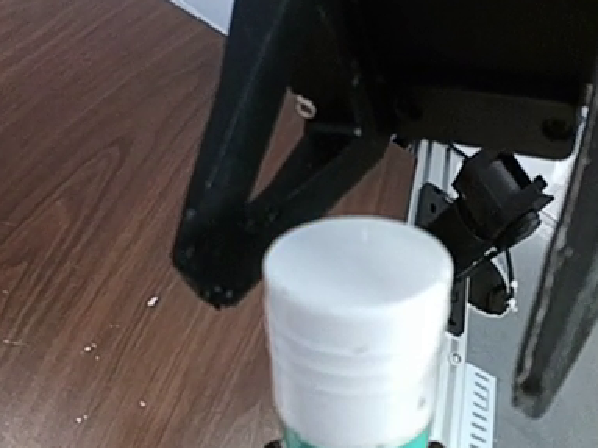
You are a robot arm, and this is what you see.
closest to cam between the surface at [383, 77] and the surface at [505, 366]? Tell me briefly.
That's the surface at [383, 77].

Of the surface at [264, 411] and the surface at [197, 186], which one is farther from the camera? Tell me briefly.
That's the surface at [264, 411].

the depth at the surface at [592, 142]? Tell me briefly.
59 mm.

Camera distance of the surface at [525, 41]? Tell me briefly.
It's about 106 mm away.

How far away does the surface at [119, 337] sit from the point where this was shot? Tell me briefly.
It's about 335 mm away.

